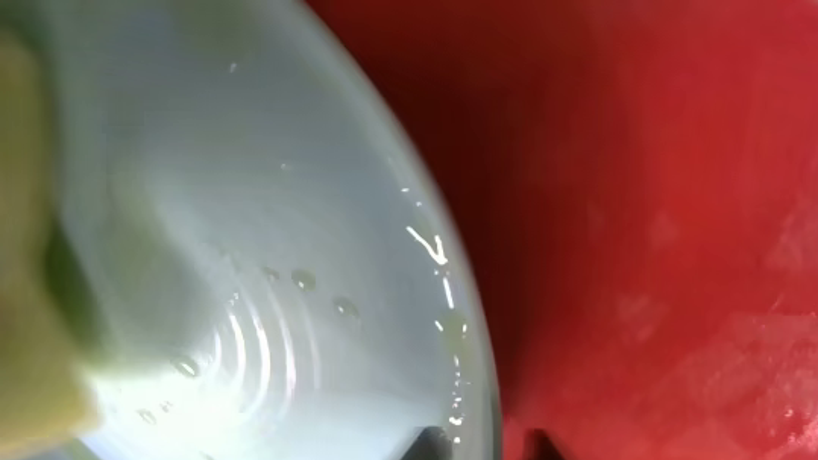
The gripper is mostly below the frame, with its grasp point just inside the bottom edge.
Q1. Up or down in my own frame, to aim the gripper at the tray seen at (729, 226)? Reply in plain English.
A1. To aim directly at the tray seen at (729, 226), the end effector must shift, in its own frame, up.

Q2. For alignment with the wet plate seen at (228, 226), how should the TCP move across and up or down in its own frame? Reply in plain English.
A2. In the gripper's frame, pointing the fingers straight at the wet plate seen at (228, 226) calls for a shift of 0.056 m to the left and 0.035 m up.

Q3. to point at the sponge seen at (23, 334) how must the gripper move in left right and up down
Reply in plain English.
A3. About 0.112 m to the left and 0.007 m up.

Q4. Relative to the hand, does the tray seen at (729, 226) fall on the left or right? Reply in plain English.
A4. I'm going with right.

